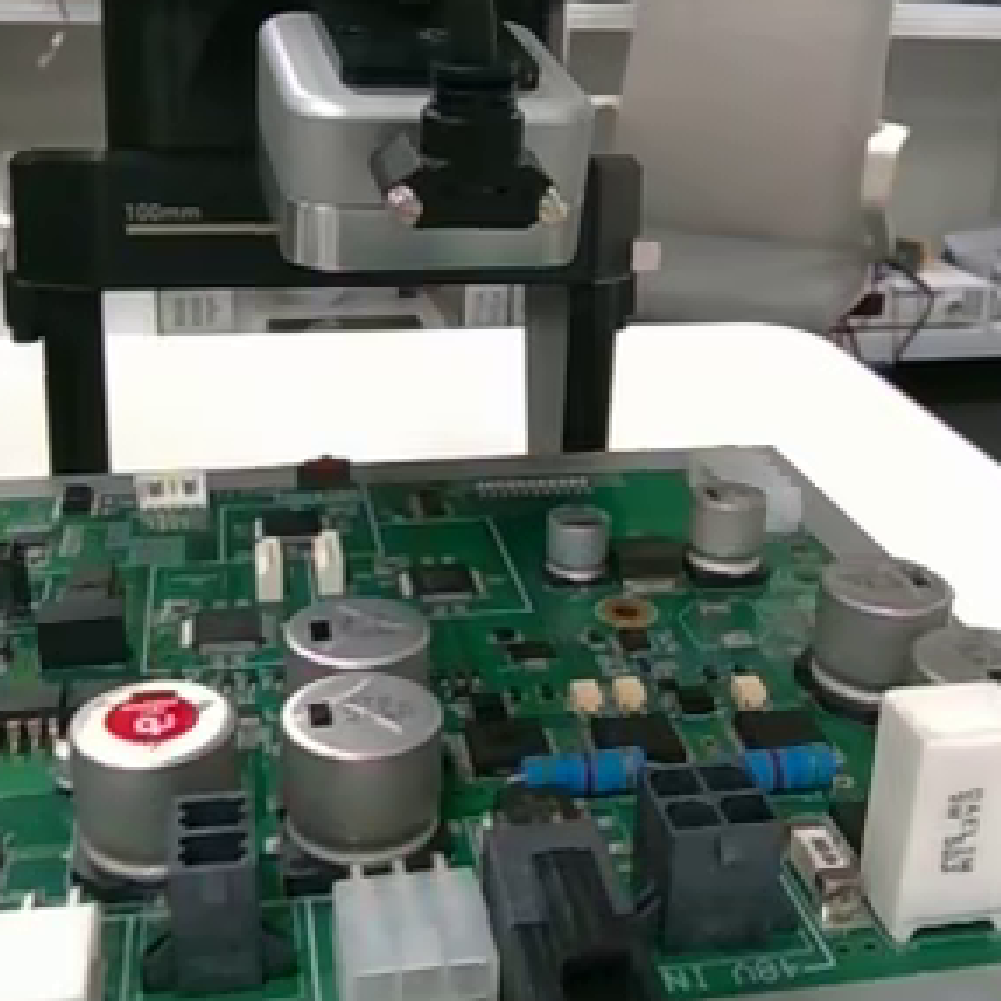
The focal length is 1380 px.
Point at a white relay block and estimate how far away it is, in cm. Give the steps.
Location: (953, 803)
Edges: (937, 927), (969, 684)
Apparent size = √((969 − 937)² + (927 − 684)²) = 245 px
Actual size ≈ 2.5 cm
Depth = focal length × actual size / apparent size = 1380 × 2.5 / 245 = 14.1 cm
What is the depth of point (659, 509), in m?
0.246
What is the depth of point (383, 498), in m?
0.248
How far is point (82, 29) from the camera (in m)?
2.625
